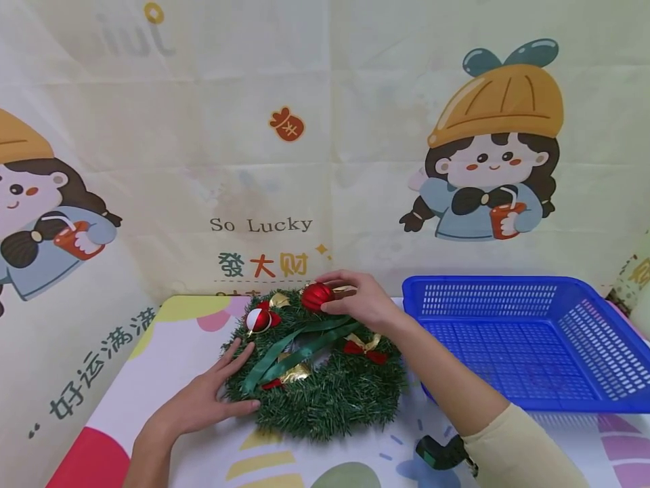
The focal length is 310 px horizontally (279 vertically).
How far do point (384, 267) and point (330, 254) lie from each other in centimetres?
12.1

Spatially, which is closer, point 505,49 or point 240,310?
point 505,49

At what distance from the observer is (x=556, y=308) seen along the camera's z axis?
1.992ft

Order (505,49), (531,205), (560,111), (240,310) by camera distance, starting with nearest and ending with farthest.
(505,49)
(560,111)
(531,205)
(240,310)

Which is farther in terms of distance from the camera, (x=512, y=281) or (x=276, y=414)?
(x=512, y=281)

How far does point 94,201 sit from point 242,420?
0.513 m

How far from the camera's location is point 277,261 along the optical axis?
0.691 m

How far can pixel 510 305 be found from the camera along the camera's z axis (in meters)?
0.633

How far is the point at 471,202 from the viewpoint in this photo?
598 millimetres

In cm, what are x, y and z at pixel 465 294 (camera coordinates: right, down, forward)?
(28.4, 11.3, 62.7)

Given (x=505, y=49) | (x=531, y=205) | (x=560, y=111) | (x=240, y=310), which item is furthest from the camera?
(x=240, y=310)

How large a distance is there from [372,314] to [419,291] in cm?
21.5

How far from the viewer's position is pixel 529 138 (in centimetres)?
52.7

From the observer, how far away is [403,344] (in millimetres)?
404

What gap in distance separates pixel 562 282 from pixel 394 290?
12.59 inches

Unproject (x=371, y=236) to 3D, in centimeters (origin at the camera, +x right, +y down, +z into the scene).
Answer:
(9.8, -1.7, 65.0)

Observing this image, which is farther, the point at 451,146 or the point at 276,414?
the point at 451,146

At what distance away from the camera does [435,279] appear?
604mm

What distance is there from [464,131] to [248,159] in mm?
382

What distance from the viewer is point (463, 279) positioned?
2.001 feet

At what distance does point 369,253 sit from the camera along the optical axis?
26.20 inches

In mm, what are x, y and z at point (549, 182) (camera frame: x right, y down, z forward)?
(413, -126, 570)

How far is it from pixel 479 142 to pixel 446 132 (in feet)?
0.201
